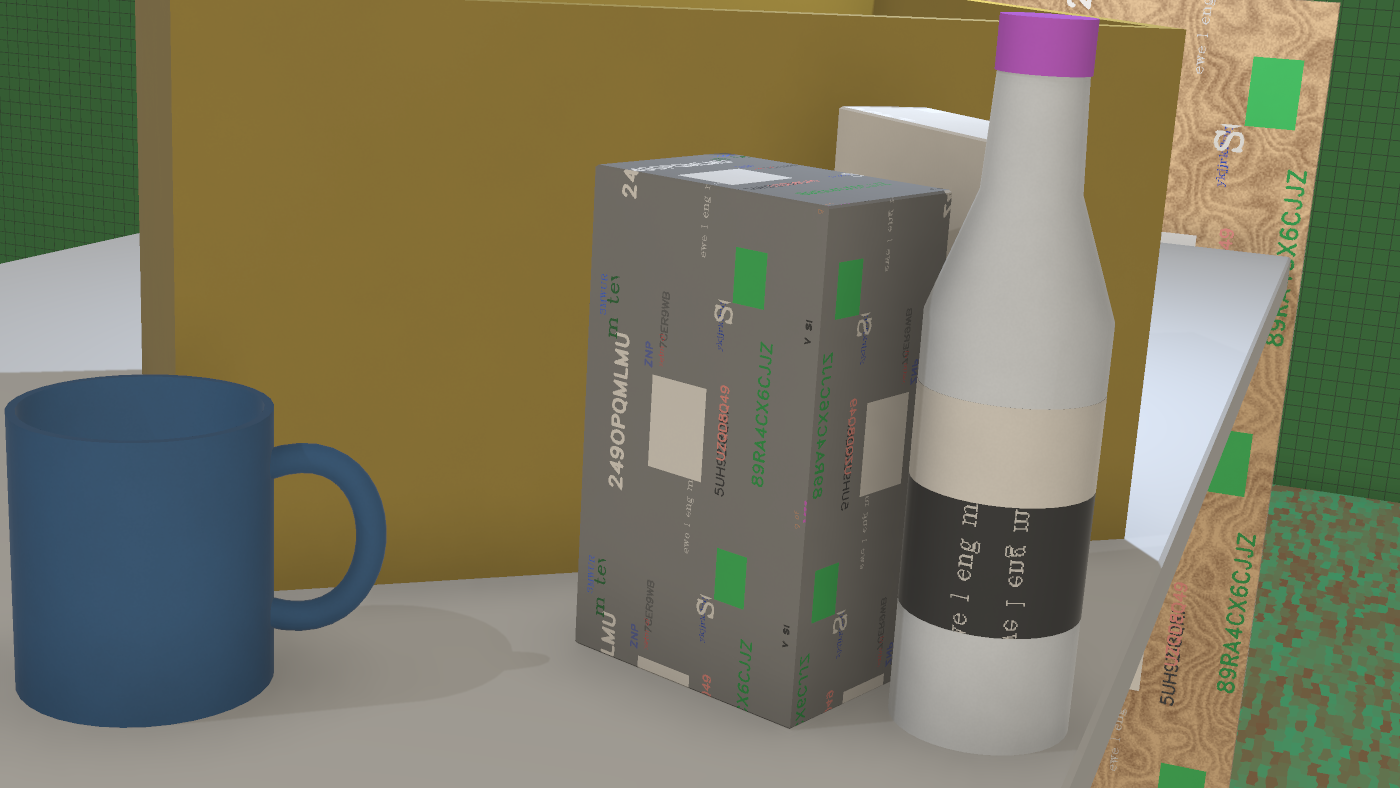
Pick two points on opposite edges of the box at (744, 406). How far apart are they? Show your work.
Actual span ≈ 18.3 cm
Edge pixels: (707, 695), (777, 161)
Apparent span = √((777 − 707)² + (695 − 161)²) = 539 px
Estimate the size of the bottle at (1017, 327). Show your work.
Actual span ≈ 23.2 cm
Edge pixels: (978, 753), (1047, 13)
Apparent span = √((1047 − 978)² + (753 − 13)²) = 743 px
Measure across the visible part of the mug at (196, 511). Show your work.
Actual span ≈ 11.8 cm
Edge pixels: (191, 376), (205, 717)
Apparent span = √((205 − 191)² + (717 − 376)²) = 341 px
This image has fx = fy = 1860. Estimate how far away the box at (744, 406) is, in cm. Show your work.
Distance from the camera = focal length × actual span ÷ apparent span = 1860 × 18.3 ÷ 539 = 63.2 cm
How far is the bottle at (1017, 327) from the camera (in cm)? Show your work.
Distance from the camera = focal length × actual span ÷ apparent span = 1860 × 23.2 ÷ 743 = 58.1 cm
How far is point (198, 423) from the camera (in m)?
0.63
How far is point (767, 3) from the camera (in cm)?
100.2
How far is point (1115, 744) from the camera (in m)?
1.72
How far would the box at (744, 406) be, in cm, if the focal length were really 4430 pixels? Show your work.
Distance from the camera = focal length × actual span ÷ apparent span = 4430 × 18.3 ÷ 539 = 150.4 cm
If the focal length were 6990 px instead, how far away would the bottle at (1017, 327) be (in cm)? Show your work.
Distance from the camera = focal length × actual span ÷ apparent span = 6990 × 23.2 ÷ 743 = 218.3 cm
